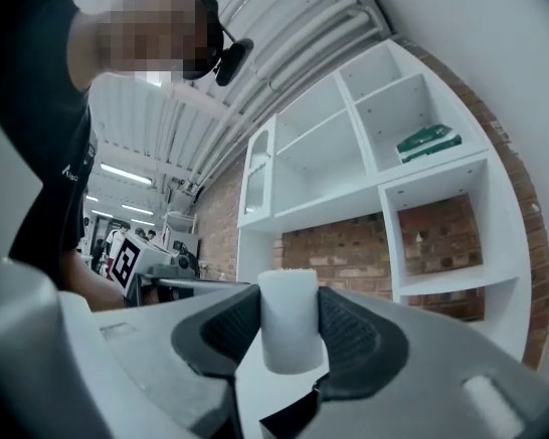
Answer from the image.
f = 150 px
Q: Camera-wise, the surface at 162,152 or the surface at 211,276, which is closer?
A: the surface at 211,276
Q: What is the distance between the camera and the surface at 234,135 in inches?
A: 67.8 inches
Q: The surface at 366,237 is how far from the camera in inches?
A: 23.8 inches
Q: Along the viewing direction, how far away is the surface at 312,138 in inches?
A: 23.5 inches
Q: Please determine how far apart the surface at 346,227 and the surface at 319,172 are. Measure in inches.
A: 13.6 inches
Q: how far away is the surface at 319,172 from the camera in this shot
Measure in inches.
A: 31.7 inches
